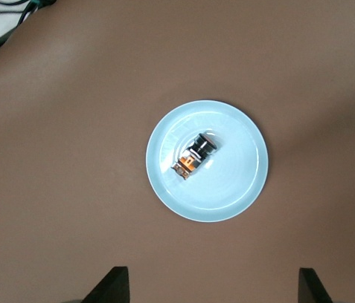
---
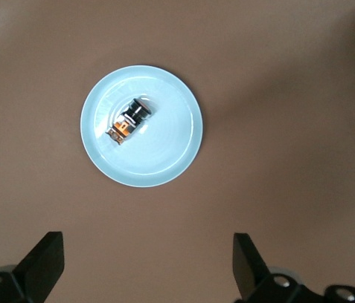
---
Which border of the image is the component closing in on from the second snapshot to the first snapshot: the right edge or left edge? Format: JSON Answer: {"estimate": "right edge"}
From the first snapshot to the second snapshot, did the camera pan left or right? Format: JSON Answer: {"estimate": "right"}
